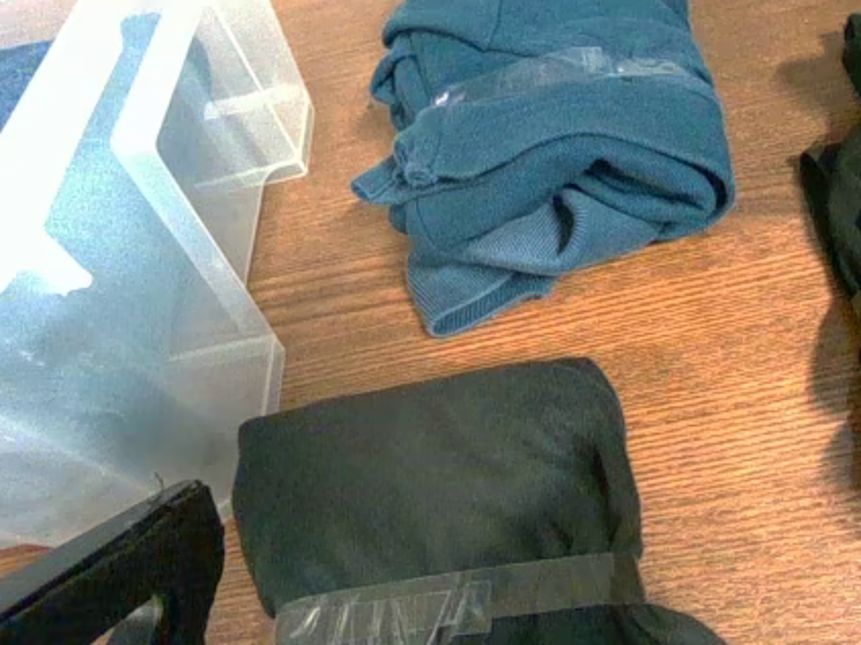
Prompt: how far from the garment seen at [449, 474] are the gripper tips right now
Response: 9 cm

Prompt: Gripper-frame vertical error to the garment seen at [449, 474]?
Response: down by 5 cm

